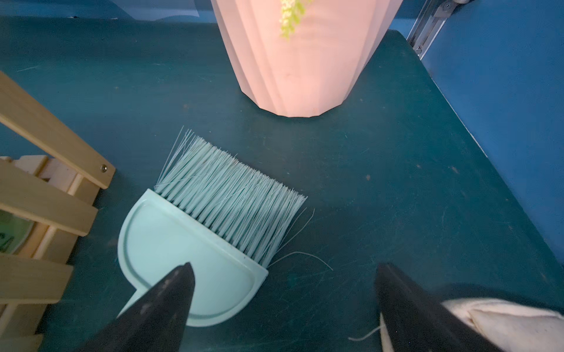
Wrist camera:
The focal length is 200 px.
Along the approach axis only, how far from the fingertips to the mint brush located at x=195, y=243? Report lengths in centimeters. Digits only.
4.9
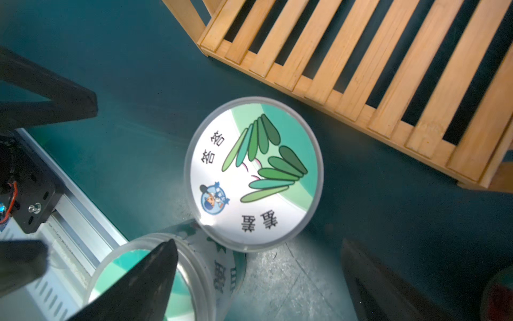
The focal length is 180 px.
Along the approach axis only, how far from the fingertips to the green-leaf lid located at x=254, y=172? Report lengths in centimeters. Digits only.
2.7
